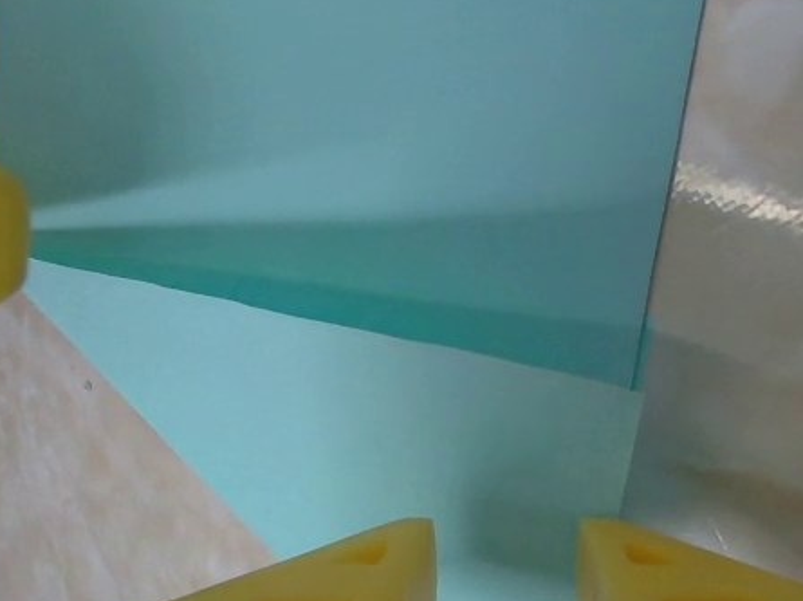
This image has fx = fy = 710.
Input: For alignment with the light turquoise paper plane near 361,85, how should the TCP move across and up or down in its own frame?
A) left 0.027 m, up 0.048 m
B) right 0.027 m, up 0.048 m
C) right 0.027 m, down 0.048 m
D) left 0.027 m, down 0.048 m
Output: A
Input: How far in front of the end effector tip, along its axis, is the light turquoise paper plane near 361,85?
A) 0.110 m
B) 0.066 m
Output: B
